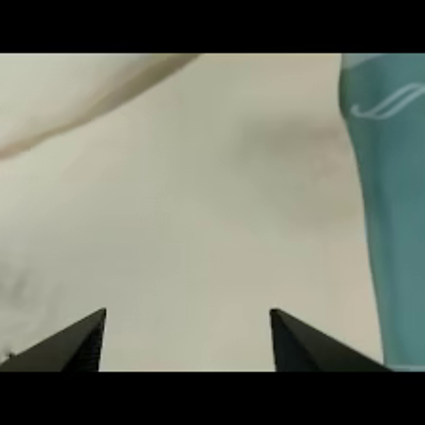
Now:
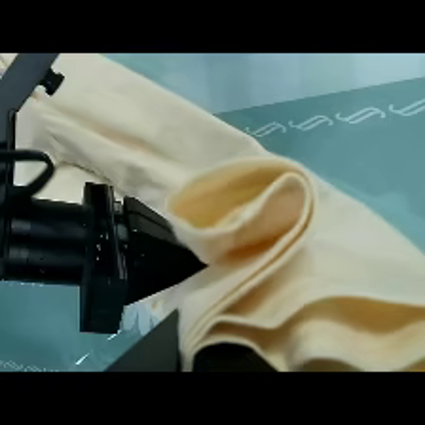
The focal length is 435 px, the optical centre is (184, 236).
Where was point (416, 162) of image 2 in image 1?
[411, 202]
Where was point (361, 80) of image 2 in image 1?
[307, 88]
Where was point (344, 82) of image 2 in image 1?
[285, 95]
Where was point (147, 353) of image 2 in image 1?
on the gripper
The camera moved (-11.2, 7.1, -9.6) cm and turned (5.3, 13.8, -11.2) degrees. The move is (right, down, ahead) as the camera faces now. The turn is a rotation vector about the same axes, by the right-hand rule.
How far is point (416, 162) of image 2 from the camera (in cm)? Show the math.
Match in image 1: (411, 202)
Lens distortion: small
Corrected for the turn = (411, 202) rotated by (-5.3, -13.8, 11.2) degrees = (289, 275)
Disparity in x = 289 - 416 = -127 px
Pixels from centre = 289 - 184 = 105 px
Depth = (focal length · move right - pixels from centre · move ahead) / disparity = (435 · (-11.2) - 105 · (-9.6)) / (-127) = (-4872 - (-1008)) / (-127) = -3864 / (-127) = 30.4 cm
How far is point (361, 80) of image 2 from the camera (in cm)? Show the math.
Match in image 1: (307, 88)
Lens distortion: small
Corrected for the turn = (307, 88) rotated by (-5.3, -13.8, 11.2) degrees = (219, 152)
Disparity in x = 219 - 361 = -142 px
Pixels from centre = 219 - 184 = 35 px
Depth = (focal length · move right - pixels from centre · move ahead) / disparity = (435 · (-11.2) - 35 · (-9.6)) / (-142) = (-4872 - (-336)) / (-142) = -4536 / (-142) = 31.9 cm
